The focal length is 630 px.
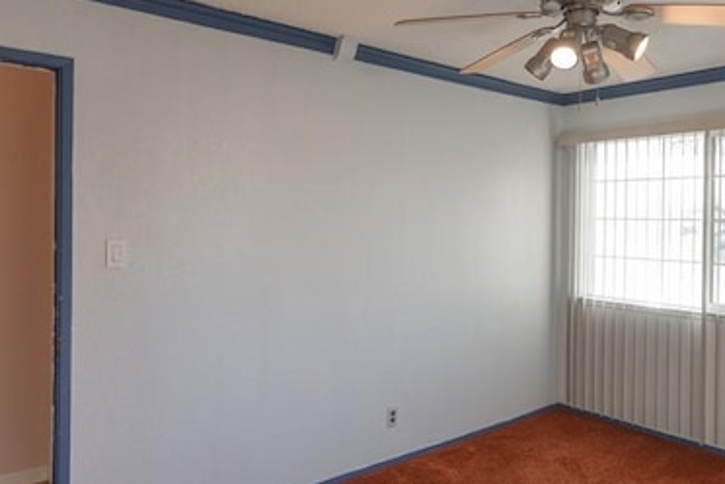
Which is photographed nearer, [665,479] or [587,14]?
[587,14]

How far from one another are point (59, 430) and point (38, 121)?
174 centimetres

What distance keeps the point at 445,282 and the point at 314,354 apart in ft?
3.23

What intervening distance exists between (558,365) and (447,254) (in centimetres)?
142

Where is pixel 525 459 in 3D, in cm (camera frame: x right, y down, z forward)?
(96, 127, 363)

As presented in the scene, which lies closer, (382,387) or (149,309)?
(149,309)

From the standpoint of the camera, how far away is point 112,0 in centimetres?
263

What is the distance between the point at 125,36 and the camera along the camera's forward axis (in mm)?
2681

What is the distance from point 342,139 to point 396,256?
74cm

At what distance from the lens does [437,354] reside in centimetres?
382

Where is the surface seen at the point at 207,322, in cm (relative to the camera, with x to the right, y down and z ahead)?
(-69, 36, 294)

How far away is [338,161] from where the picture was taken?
3.31 m

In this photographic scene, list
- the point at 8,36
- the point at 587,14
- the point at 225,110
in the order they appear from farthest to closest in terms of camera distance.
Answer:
the point at 225,110
the point at 8,36
the point at 587,14

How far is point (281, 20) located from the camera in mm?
2985

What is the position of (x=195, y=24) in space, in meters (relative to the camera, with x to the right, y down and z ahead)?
(-0.72, -0.96, 2.84)

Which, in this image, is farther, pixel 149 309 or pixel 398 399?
pixel 398 399

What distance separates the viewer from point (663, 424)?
388 cm

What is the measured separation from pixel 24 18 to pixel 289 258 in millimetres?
1462

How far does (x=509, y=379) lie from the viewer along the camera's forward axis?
4.22m

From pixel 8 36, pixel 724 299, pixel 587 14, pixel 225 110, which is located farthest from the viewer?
pixel 724 299

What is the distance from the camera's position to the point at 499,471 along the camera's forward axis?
3.48 meters

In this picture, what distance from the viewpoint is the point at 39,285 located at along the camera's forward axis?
3598 mm

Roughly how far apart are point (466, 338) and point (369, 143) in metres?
1.41
